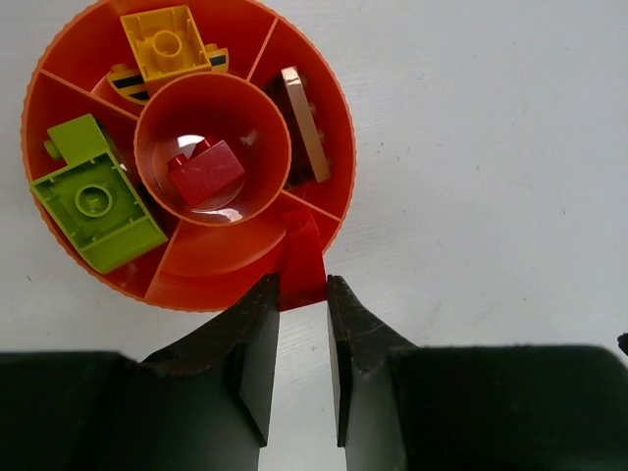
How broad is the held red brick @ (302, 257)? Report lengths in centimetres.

Close to 1.6 centimetres.

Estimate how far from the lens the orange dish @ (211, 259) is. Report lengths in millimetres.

About 251 millimetres.

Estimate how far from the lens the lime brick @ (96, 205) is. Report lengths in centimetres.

Depth: 15.7 centimetres.

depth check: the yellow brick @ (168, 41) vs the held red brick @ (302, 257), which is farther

I'd go with the yellow brick.

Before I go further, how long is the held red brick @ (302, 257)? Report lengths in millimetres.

Somewhere around 35 millimetres.

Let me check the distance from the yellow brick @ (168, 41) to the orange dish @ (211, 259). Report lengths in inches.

5.0 inches

